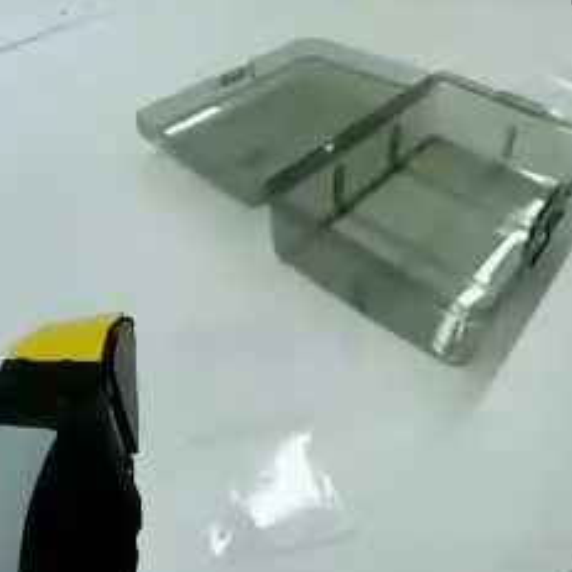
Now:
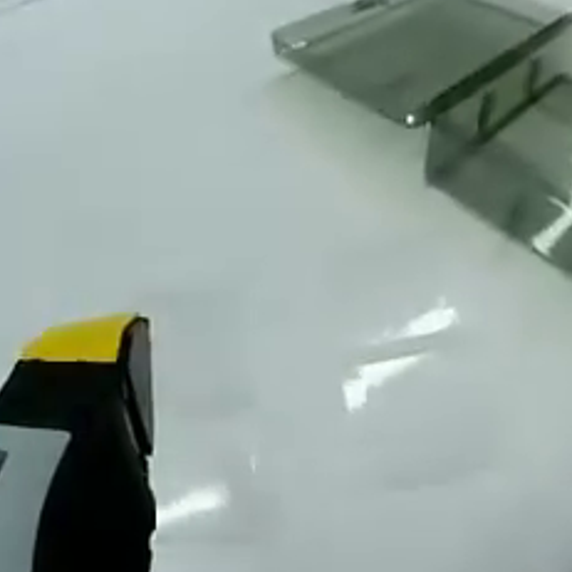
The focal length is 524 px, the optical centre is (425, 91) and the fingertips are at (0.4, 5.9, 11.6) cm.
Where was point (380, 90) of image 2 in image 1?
[228, 168]
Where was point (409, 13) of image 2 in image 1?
[280, 84]
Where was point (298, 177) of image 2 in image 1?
[158, 257]
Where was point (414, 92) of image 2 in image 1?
[265, 168]
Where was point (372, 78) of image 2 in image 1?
[223, 156]
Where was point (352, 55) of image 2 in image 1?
[212, 132]
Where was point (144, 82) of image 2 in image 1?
[26, 164]
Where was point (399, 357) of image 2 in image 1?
[255, 436]
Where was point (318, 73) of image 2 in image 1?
[175, 152]
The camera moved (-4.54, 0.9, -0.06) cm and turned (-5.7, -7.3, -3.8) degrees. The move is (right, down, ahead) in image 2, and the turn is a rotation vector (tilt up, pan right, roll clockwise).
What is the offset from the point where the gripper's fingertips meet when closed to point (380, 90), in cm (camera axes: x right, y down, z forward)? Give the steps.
In image 1: (228, 168)
Lens distortion: too large to triangulate
Estimated depth ≈ 26.9 cm
Right of the camera = (x - centre x) × depth / focal length = (380 - 425) × 26.9 / 524 = -2.3 cm
Down from the camera = (y - centre y) × depth / focal length = (90 - 91) × 26.9 / 524 = -0.1 cm
Offset = (right, down, depth) - fingertips = (-2.3, -0.1, 26.9) - (0.4, 5.9, 11.6) = (-2.7, -6.0, 15.3) cm
Between the fingers? no
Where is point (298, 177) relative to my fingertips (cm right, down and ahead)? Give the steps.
In image 1: (158, 257)
Lens distortion: too large to triangulate
Estimated depth ≈ 25.5 cm
Right of the camera ≈ -6.4 cm
Down from the camera ≈ 4.3 cm
Offset = (right, down, depth) - fingertips = (-6.4, 4.3, 25.5) - (0.4, 5.9, 11.6) = (-6.8, -1.6, 13.9) cm
Between the fingers? no
